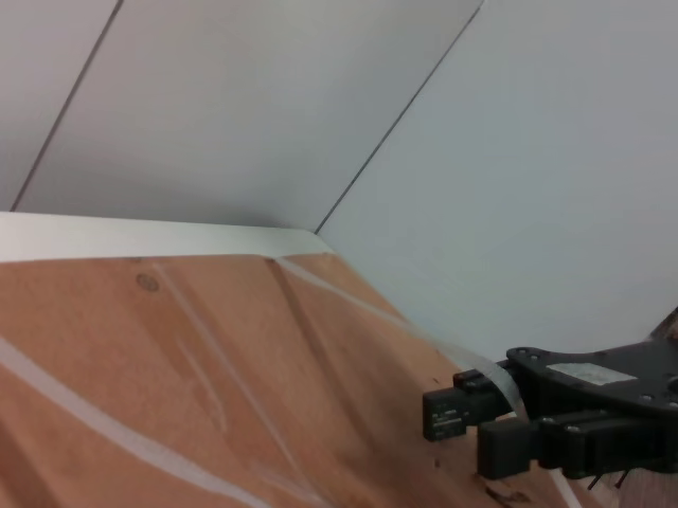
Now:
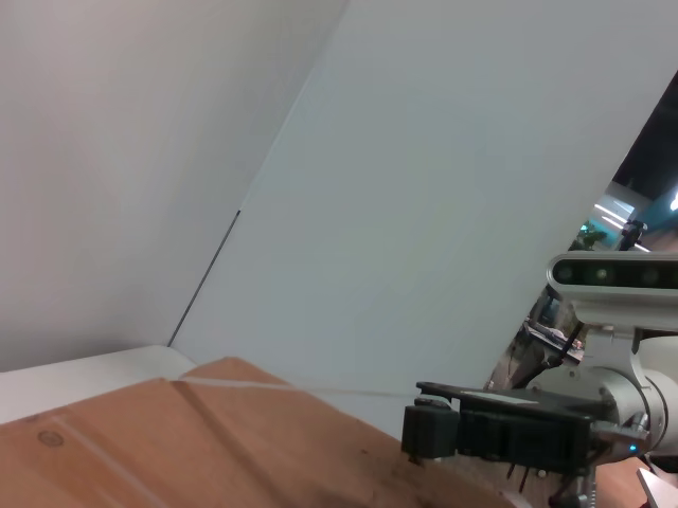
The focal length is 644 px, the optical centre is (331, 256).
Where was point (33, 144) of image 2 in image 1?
out of view
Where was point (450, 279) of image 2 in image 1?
[638, 204]
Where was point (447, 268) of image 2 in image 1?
[637, 191]
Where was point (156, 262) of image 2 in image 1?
[318, 143]
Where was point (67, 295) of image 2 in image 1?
[232, 160]
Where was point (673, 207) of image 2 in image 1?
out of view
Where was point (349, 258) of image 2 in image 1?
[521, 167]
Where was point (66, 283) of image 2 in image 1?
[233, 146]
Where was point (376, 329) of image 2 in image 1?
[539, 248]
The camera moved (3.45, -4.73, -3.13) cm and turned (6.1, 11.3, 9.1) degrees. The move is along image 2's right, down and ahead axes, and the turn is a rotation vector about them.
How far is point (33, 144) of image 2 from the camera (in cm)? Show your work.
In image 1: out of view, so can't triangulate
Estimated depth ~ 60.3 cm
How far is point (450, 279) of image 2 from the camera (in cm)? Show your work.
In image 1: (638, 204)
Lens distortion: small
Corrected for the turn = (638, 204) rotated by (-6.1, -11.3, -9.1) degrees = (487, 239)
Shift in y = 239 - 279 = -40 px
Pixels from centre = 239 - 256 = -17 px
Depth = (focal length * move down - pixels from centre * move ahead) / shift = (644 * (-4.73) - (-17) * (-3.13)) / (-40) = (-3046.12 - 53.21) / (-40) = -3099.33 / (-40) = 77.5 cm
